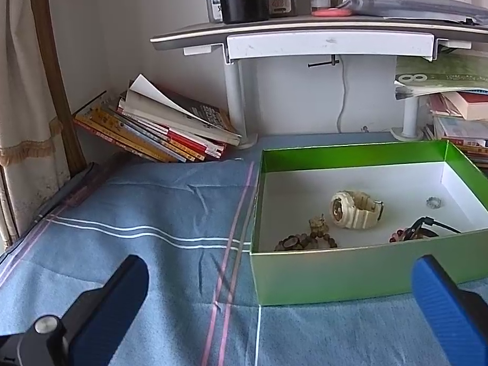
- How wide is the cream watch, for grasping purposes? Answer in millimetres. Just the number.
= 66
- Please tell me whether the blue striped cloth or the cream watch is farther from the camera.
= cream watch
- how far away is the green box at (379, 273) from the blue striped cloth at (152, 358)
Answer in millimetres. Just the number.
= 222
